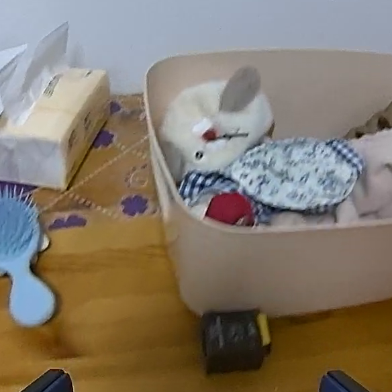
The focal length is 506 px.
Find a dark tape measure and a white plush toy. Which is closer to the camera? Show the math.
Dark tape measure: at (233, 341), depth ~ 32.7 cm
White plush toy: at (215, 118), depth ~ 39.7 cm
Compare the depths: 32.7 < 39.7
Answer: dark tape measure
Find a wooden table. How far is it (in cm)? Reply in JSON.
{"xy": [131, 356], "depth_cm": 34.3}
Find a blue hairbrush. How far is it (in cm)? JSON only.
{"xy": [11, 241], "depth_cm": 37.5}
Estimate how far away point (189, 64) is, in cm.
39.0
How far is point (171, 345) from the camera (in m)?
0.353
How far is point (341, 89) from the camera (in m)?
0.439
